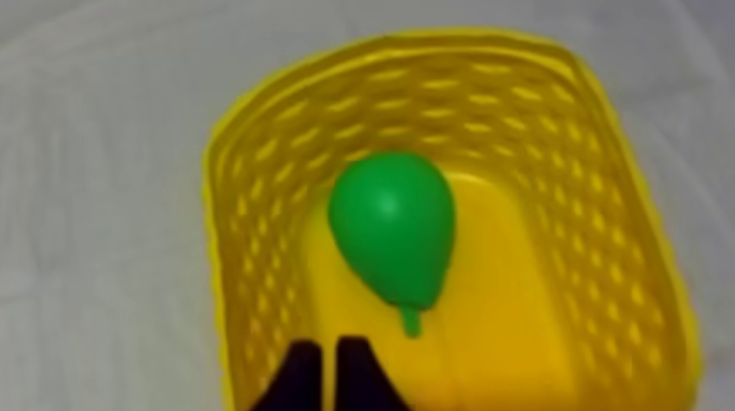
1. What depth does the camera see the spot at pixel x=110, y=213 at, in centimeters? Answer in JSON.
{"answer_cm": 38.8}
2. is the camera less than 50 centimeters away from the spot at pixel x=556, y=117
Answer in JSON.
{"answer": true}
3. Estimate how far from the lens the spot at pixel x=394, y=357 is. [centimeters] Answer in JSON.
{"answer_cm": 33.2}
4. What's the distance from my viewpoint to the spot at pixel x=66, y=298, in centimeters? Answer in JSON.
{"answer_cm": 36.2}
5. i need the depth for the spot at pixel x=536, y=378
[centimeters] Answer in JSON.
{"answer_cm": 32.2}
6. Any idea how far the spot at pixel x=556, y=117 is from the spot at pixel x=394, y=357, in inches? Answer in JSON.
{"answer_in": 5.8}
